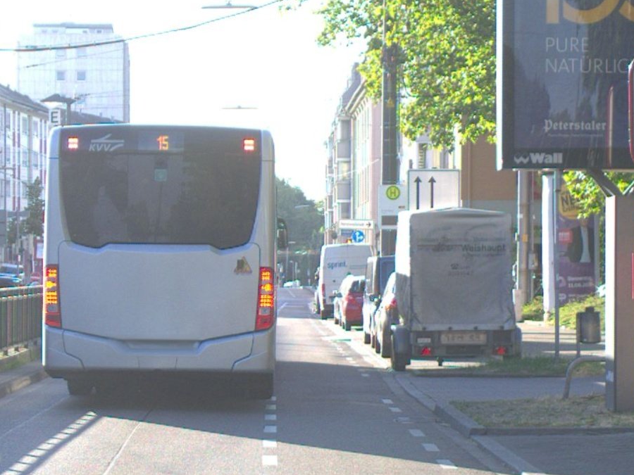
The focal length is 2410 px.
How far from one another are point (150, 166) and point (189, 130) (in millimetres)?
561

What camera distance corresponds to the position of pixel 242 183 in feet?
83.8

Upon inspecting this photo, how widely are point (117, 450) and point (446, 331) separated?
58.4 ft

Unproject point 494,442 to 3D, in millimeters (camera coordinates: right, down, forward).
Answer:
(1616, 1863, 22046)

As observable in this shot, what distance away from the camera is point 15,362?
1247 inches

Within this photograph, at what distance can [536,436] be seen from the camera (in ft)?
73.3

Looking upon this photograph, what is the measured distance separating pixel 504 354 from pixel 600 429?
15103 mm

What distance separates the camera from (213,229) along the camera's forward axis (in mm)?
25473

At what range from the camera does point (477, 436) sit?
23.2m

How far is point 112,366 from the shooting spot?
83.4ft

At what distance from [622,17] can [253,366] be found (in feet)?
17.2

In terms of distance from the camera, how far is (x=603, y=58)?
24847 mm

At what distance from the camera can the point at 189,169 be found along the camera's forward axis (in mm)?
25476

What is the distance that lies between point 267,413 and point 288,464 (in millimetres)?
6688

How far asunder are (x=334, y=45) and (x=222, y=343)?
4745 centimetres

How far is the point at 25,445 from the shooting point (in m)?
20.6

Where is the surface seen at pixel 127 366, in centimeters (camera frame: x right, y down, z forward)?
(-199, 136, 2542)

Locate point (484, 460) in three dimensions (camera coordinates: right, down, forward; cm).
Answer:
(139, 185, 2014)
